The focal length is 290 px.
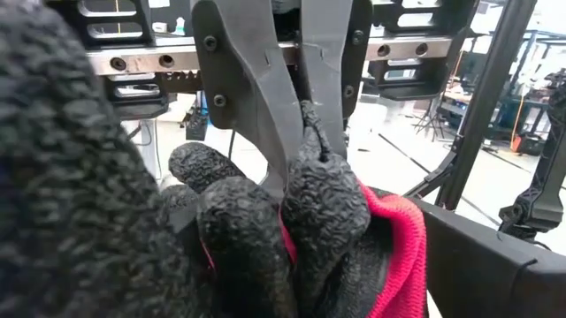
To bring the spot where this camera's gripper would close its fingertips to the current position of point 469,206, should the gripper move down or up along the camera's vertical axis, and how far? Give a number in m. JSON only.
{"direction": "down", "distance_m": 0.432}

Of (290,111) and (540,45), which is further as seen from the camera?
(540,45)

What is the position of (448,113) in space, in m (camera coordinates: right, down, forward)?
(2.748, -0.809, 4.777)

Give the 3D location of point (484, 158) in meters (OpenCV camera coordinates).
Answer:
(2.984, -0.045, 4.253)

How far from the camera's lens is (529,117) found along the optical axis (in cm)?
435.0

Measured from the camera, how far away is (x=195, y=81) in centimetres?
13.6

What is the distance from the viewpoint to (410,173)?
3.326 meters

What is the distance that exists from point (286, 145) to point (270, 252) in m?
0.031

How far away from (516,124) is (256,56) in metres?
5.614

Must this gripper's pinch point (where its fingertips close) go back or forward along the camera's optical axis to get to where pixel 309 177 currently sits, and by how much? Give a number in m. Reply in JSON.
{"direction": "back", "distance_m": 0.043}

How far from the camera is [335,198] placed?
0.214 feet

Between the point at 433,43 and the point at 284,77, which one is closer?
the point at 284,77

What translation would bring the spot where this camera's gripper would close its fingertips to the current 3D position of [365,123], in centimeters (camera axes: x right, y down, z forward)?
(106.4, -53.2, 371.3)

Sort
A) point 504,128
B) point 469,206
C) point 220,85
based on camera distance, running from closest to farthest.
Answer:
1. point 220,85
2. point 469,206
3. point 504,128

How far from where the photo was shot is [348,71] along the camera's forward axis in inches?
4.85

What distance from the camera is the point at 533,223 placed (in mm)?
656

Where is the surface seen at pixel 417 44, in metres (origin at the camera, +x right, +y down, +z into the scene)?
(0.063, -0.056, 0.135)

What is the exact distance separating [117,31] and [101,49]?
0.011 m

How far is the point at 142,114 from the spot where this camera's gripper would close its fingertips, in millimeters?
99

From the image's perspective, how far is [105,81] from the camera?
13.6 centimetres

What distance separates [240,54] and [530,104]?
5.721 meters

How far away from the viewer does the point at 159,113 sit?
0.148 metres

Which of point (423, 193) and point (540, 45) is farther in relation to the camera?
point (540, 45)

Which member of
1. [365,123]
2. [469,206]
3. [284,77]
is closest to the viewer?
[284,77]

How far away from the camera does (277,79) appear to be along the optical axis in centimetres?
9.0

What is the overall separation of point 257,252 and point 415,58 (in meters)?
0.138

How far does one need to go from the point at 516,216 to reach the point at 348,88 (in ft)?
2.540
